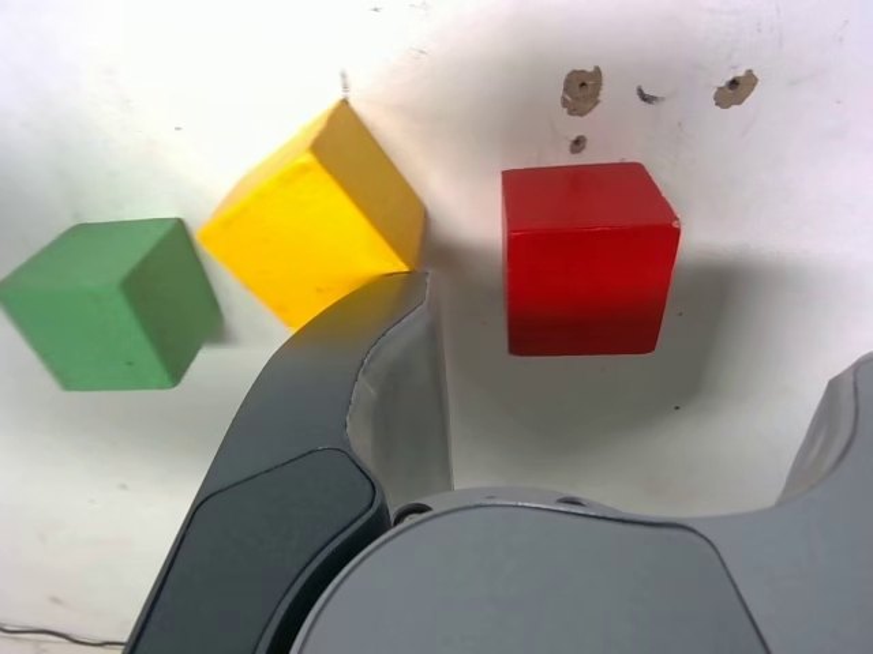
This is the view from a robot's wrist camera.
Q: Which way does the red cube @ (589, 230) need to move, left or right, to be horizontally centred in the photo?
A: Left
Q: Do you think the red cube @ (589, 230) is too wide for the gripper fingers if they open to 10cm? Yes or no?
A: No
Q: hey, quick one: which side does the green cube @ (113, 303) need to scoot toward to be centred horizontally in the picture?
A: Right
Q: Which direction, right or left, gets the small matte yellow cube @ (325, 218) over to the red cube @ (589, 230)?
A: Right
